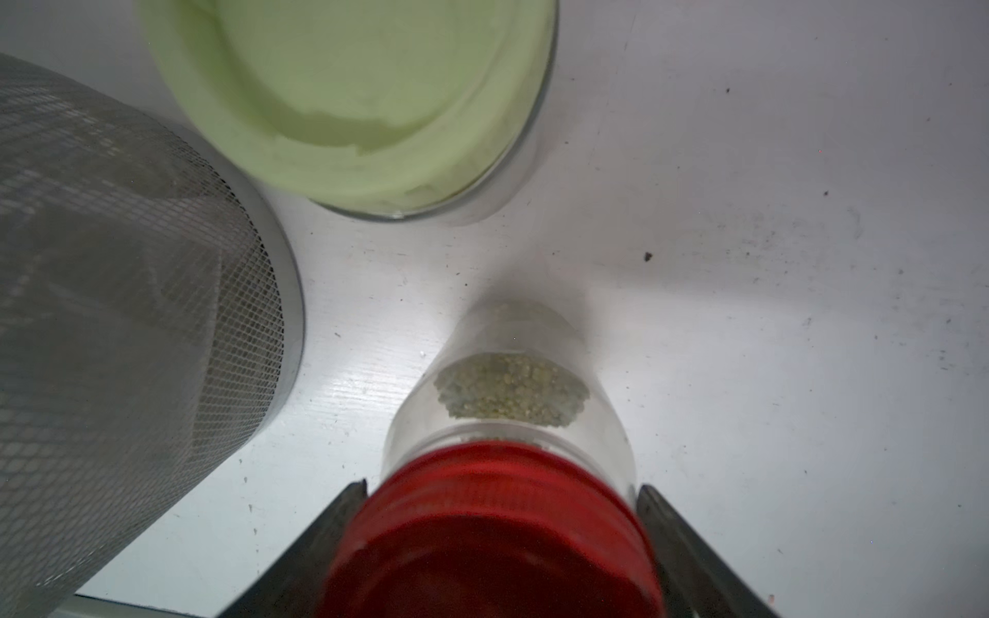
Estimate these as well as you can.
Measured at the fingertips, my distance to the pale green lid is 9.7 centimeters.
